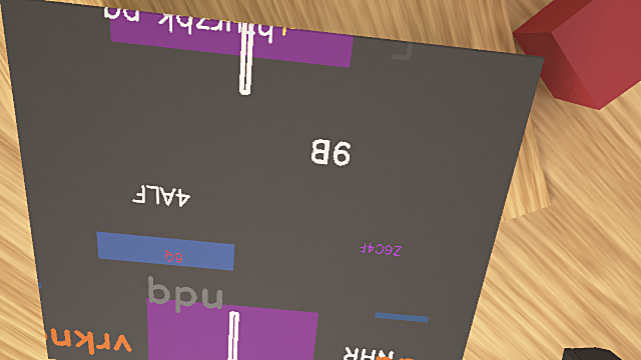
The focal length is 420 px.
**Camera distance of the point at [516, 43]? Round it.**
25 centimetres from the camera.

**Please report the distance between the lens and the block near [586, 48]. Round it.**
About 21 centimetres.

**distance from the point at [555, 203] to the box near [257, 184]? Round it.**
Close to 21 centimetres.

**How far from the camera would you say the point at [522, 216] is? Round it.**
Maybe 29 centimetres.

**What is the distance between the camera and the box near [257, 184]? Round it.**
19 centimetres, roughly.

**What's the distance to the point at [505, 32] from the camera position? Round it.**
It's 25 centimetres away.

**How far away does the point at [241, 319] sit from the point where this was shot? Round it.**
I'd say 21 centimetres.

